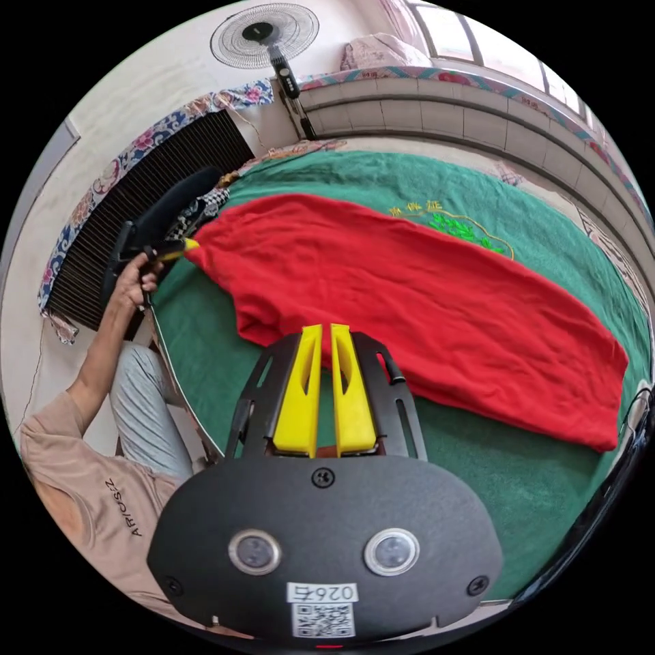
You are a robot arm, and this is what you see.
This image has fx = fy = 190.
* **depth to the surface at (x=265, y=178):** 0.609 m
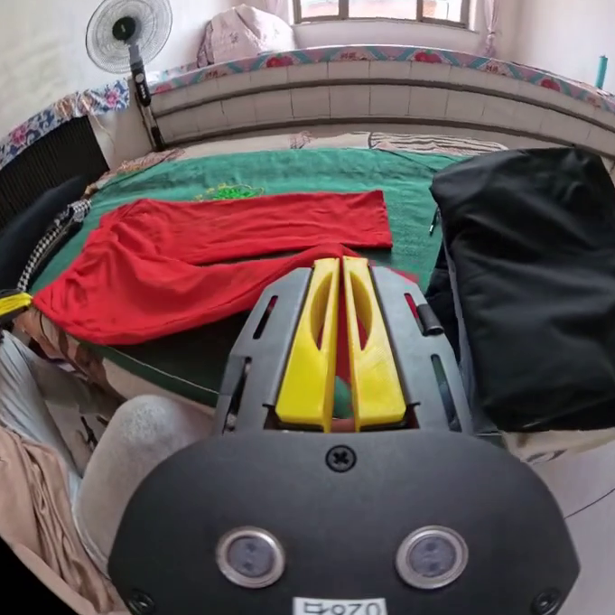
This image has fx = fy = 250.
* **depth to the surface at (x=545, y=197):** 0.254 m
